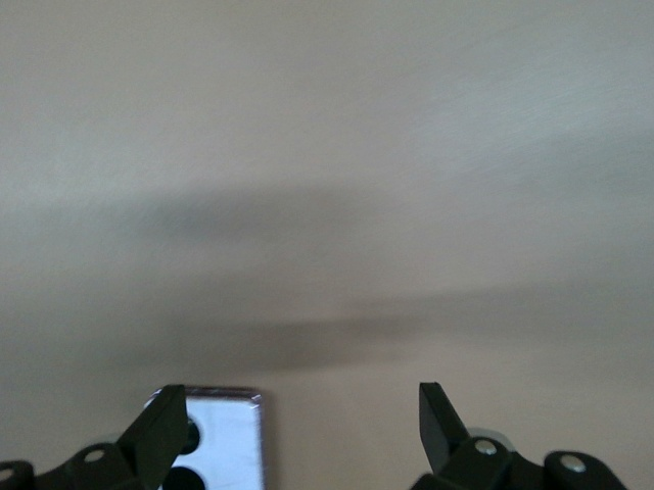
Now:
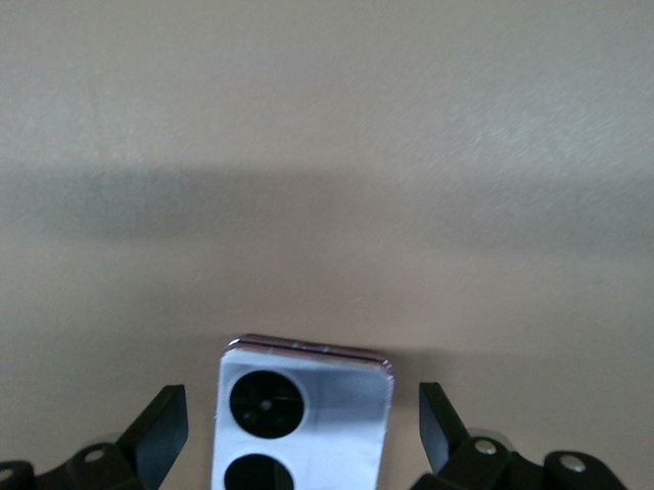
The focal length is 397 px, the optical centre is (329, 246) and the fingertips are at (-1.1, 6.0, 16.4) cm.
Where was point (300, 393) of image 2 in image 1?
[199, 422]
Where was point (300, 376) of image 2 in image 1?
[197, 410]
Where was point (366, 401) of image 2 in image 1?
[241, 424]
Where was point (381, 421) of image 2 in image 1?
[253, 436]
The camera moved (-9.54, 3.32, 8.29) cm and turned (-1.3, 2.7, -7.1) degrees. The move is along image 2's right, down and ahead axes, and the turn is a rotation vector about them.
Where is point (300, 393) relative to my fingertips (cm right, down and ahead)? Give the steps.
In image 1: (199, 422)
Lens distortion: small
With the camera's turn undone = (199, 422) rotated by (1.3, -2.7, 7.1) degrees = (159, 396)
Disparity in x = 159 - 300 = -141 px
Pixels from centre = 159 - 329 = -170 px
Depth = (focal length × move right - pixels from centre × move ahead) / disparity = (397 × (-9.54) - (-170) × 8.29) / (-141) = (-3787.38 - (-1409.3)) / (-141) = -2378.08 / (-141) = 16.9 cm
Right of the camera = (x - centre x) × depth / focal length = (300 - 329) × 16.9 / 397 = -1.2 cm
Down from the camera = (y - centre y) × depth / focal length = (393 - 246) × 16.9 / 397 = 6.3 cm
Offset = (right, down, depth) - fingertips = (-1.2, 6.3, 16.9) - (-1.1, 6.0, 16.4) = (-0.1, 0.3, 0.5) cm
Is that point where the fingertips would close? yes
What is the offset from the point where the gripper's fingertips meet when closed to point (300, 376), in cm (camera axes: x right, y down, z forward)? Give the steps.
In image 1: (197, 410)
Lens distortion: small
With the camera's turn undone = (197, 410) rotated by (1.3, -2.7, 7.1) degrees = (158, 384)
Disparity in x = 158 - 300 = -142 px
Pixels from centre = 158 - 329 = -171 px
Depth = (focal length × move right - pixels from centre × move ahead) / disparity = (397 × (-9.54) - (-171) × 8.29) / (-142) = (-3787.38 - (-1417.59)) / (-142) = -2369.79 / (-142) = 16.7 cm
Right of the camera = (x - centre x) × depth / focal length = (300 - 329) × 16.7 / 397 = -1.2 cm
Down from the camera = (y - centre y) × depth / focal length = (376 - 246) × 16.7 / 397 = 5.5 cm
Offset = (right, down, depth) - fingertips = (-1.2, 5.5, 16.7) - (-1.1, 6.0, 16.4) = (-0.1, -0.5, 0.3) cm
Is that point where the fingertips would close? yes
